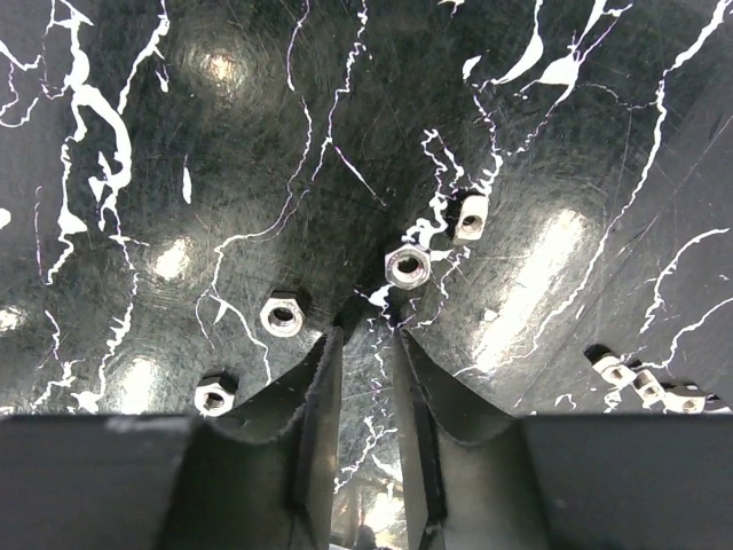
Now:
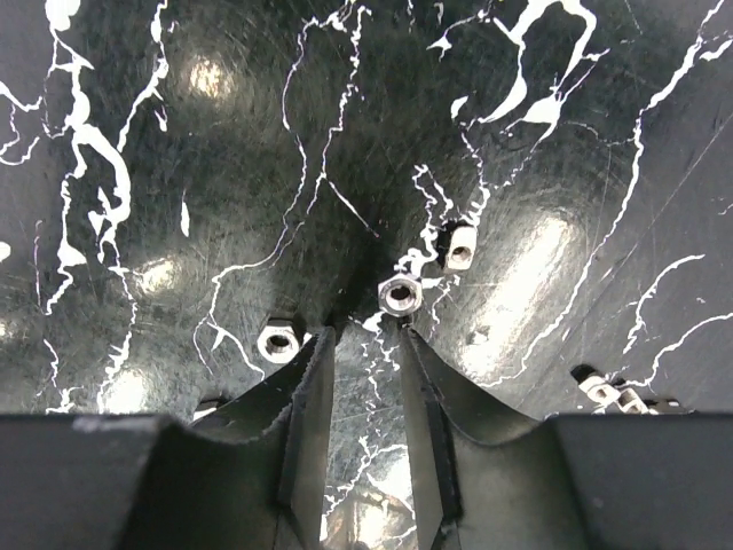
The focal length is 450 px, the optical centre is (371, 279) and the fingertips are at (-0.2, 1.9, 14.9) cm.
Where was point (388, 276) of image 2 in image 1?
[395, 247]
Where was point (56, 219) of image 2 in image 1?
[56, 185]
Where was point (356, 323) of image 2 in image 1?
[362, 297]
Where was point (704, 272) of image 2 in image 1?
[728, 247]
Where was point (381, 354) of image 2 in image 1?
[388, 330]
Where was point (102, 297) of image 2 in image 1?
[103, 267]
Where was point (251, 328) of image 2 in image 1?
[254, 301]
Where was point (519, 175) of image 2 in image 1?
[533, 141]
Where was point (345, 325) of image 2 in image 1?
[350, 299]
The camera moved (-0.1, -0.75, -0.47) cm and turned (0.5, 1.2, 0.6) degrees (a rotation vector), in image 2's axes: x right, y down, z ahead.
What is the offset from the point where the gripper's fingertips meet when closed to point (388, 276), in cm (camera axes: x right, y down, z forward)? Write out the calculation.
Match in image 1: (395, 247)
Lens distortion: small
Corrected for the turn = (395, 247) rotated by (-0.5, -1.2, -0.6) degrees = (385, 251)
Shift in y = 251 − 276 = -25 px
Pixels from centre = 251 − 279 = -28 px
Depth = (focal length × move down − pixels from centre × move ahead) / shift = (450 × (-0.75) − (-28) × (-0.47)) / (-25) = (-337.5 − 13.16) / (-25) = -350.66 / (-25) = 14.0 cm
Right of the camera = (x − centre x) × depth / focal length = (388 − 371) × 14.0 / 450 = 0.5 cm
Down from the camera = (y − centre y) × depth / focal length = (276 − 279) × 14.0 / 450 = -0.1 cm
From the fingertips = (right, down, depth) − fingertips = (0.5, -0.1, 14.0) − (-0.2, 1.9, 14.9) = (0.7, -2.0, -0.9) cm
Would the fingertips close on that exact spot? no
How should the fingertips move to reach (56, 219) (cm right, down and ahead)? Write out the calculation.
Match in image 1: (56, 185)
Lens distortion: small
Corrected for the turn = (56, 185) rotated by (-0.5, -1.2, -0.6) degrees = (41, 191)
Shift in y = 191 − 219 = -28 px
Pixels from centre = 191 − 279 = -88 px
Depth = (focal length × move down − pixels from centre × move ahead) / shift = (450 × (-0.75) − (-88) × (-0.47)) / (-28) = (-337.5 − 41.36) / (-28) = -378.86 / (-28) = 13.5 cm
Right of the camera ≈ -9.6 cm
Down from the camera ≈ -1.8 cm
From the fingertips = (right, down, depth) − fingertips = (-9.6, -1.8, 13.5) − (-0.2, 1.9, 14.9) = (-9.4, -3.7, -1.4) cm
Would the fingertips close on that exact spot? no
